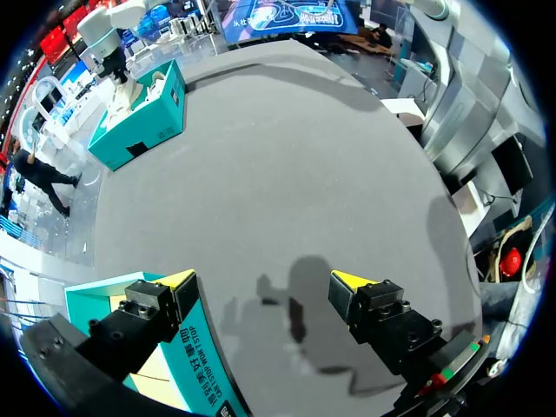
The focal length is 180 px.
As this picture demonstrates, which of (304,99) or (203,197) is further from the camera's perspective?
(304,99)

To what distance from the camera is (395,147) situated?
0.365m

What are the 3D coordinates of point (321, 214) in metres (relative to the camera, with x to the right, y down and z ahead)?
(0.092, 0.013, 0.323)

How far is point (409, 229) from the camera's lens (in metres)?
0.288

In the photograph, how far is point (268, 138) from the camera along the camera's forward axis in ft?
1.327

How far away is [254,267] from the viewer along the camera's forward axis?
30.0 centimetres

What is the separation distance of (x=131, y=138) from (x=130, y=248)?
301 mm

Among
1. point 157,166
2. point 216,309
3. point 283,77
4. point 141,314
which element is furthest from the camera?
point 283,77

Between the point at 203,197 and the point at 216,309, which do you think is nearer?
the point at 216,309

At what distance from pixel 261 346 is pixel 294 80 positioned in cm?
71.0

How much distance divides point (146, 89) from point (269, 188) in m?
0.715

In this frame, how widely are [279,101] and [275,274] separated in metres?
0.443

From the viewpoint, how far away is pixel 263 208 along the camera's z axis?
1.114ft

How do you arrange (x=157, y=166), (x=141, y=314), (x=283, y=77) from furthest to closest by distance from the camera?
(x=283, y=77) → (x=157, y=166) → (x=141, y=314)

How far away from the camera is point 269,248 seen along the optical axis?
0.309m

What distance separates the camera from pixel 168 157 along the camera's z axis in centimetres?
42.3

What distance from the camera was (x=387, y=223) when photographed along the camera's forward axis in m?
0.300

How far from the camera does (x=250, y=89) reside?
0.500 meters

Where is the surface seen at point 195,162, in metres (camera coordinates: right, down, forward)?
(-0.179, -0.104, 0.402)

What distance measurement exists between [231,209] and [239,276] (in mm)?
126

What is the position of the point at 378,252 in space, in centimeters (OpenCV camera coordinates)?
(19.3, 8.2, 28.3)

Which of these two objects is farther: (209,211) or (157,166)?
(157,166)

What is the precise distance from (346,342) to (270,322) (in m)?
0.138
